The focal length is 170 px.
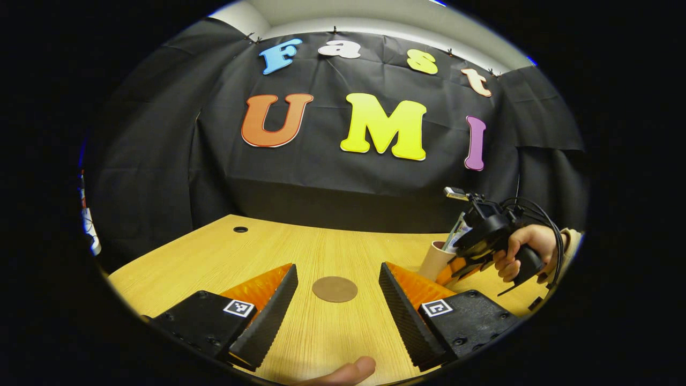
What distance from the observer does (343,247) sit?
49.0 cm

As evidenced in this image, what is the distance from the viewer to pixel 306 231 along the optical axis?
1.931 ft

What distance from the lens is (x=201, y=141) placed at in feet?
1.642

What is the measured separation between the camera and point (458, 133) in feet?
1.934

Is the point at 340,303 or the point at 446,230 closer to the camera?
the point at 340,303

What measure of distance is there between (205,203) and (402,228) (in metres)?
0.833

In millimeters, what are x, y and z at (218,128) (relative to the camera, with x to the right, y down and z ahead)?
(-491, -314, 512)

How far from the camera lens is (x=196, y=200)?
53.5cm

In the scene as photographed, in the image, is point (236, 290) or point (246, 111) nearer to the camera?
point (236, 290)

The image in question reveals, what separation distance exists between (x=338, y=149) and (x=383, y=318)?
1.894 feet

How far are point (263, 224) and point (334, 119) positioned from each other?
515 millimetres

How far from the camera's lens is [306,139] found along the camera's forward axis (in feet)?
1.908

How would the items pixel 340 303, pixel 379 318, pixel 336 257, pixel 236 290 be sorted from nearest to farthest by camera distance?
pixel 236 290, pixel 379 318, pixel 340 303, pixel 336 257

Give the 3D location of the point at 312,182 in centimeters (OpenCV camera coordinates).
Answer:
(-9.7, -5.9, 59.8)

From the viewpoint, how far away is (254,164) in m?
0.571

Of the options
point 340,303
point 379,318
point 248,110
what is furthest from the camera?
point 248,110

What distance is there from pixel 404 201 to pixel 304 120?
1.703ft

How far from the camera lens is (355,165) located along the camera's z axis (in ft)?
1.984

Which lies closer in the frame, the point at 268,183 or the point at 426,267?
the point at 426,267

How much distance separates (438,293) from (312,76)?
0.829 m

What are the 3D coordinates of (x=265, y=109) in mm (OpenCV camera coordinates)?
(-295, -396, 554)

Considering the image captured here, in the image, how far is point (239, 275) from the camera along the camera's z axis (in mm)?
269

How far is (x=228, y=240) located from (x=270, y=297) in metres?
0.416
